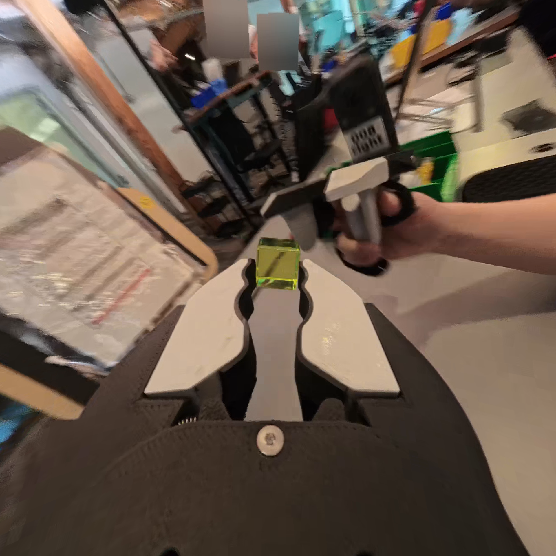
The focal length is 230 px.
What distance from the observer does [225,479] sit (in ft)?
0.144

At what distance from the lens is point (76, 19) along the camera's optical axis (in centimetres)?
246.3

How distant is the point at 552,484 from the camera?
195 millimetres

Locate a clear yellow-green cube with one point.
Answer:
(277, 269)

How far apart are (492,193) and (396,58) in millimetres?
1666

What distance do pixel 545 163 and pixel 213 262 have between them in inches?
25.01

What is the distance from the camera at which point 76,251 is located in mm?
360

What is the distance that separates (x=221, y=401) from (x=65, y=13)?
4039 millimetres

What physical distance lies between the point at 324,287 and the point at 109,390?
82 mm

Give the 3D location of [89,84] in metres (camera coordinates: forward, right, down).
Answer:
(2.205, -1.778, -1.830)

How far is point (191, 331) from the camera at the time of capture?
0.264ft

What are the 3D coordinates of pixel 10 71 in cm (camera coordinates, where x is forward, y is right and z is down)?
(266.5, -305.2, -236.4)

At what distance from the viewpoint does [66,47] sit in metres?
2.049

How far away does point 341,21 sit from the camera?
4765 mm

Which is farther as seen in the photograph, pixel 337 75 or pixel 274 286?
pixel 337 75

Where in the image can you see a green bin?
(433, 168)

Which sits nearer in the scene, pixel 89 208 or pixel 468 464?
pixel 468 464

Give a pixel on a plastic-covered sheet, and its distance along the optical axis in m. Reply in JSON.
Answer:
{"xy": [75, 255], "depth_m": 0.357}

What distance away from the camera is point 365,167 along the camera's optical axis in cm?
14.5

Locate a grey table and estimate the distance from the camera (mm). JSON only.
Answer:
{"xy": [451, 346], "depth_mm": 300}

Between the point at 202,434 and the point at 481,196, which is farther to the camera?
the point at 481,196
